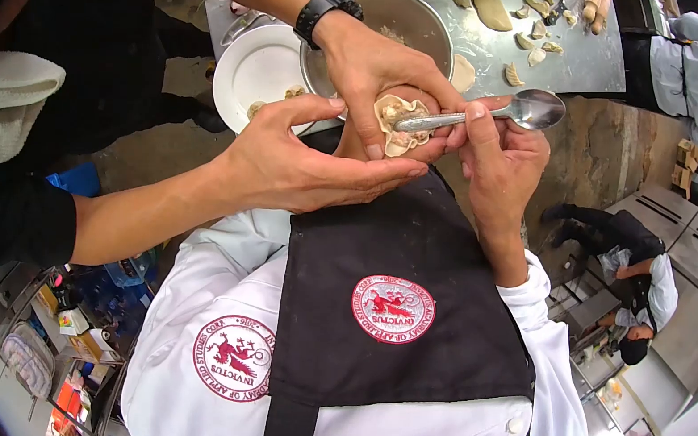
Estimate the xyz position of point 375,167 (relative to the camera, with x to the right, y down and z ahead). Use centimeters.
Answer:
(2.0, -3.8, 20.3)

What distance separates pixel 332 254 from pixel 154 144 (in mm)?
1463

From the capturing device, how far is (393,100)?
215 millimetres

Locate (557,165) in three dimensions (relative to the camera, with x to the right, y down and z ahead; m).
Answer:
(1.580, -0.393, 1.629)

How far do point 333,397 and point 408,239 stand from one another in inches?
6.46

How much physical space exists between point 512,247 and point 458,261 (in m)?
0.060

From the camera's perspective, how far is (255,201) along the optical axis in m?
0.234

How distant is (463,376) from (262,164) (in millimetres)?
206

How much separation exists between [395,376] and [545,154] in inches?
7.75

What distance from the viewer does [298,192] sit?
207 millimetres

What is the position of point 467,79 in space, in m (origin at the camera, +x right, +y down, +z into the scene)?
(0.265, -0.317, 0.527)

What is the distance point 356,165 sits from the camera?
200 millimetres

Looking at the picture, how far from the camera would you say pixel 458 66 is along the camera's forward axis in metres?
0.511

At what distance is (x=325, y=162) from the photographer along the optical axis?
0.637 feet

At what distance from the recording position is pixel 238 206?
24.2 cm

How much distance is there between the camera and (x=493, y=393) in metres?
0.129

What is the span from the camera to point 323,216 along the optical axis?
0.832ft

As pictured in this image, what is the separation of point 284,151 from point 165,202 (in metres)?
0.148
